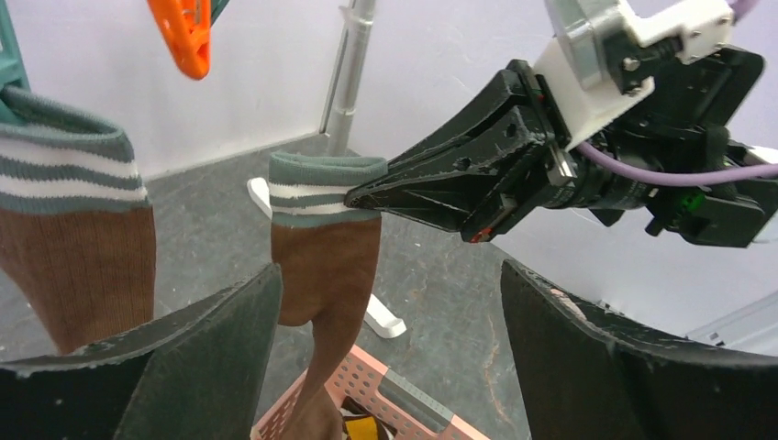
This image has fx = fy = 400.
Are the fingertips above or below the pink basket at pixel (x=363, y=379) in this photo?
In the photo, the fingertips are above the pink basket at pixel (x=363, y=379).
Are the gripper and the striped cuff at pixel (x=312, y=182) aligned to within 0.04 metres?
No
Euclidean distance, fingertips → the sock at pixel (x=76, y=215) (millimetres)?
My estimate: 135 millimetres.
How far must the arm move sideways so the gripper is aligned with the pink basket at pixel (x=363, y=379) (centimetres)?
About 3.2 centimetres left.
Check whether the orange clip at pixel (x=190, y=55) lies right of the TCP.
No
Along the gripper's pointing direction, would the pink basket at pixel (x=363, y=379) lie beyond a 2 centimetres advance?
Yes
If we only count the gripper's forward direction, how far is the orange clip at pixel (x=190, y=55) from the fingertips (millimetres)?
Looks like 107 millimetres.
